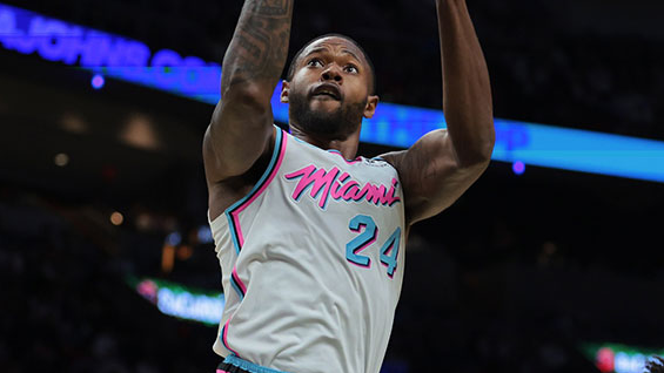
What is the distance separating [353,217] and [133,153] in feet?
63.0

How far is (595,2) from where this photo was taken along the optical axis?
2802 centimetres

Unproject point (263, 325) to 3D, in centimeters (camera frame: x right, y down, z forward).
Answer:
(-18, 36, 360)

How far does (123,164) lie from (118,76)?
15.2 ft

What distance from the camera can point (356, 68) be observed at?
154 inches

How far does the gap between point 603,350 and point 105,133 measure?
28.5 feet

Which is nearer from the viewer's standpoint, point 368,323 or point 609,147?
point 368,323

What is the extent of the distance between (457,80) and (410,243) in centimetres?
2000

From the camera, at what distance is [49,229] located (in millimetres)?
19576

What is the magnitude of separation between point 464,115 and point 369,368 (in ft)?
2.44

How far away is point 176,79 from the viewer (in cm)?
1911

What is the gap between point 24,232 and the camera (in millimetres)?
19470

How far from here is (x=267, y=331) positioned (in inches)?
141

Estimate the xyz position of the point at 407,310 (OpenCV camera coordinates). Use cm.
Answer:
(116, 191, 2144)

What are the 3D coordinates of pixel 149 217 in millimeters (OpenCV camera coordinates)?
(-2985, 510, 22584)

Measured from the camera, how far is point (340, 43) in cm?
390

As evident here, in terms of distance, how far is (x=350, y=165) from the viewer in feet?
12.6

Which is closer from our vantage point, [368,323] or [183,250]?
[368,323]

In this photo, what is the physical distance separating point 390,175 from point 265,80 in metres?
0.58

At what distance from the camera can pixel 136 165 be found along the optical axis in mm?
23189
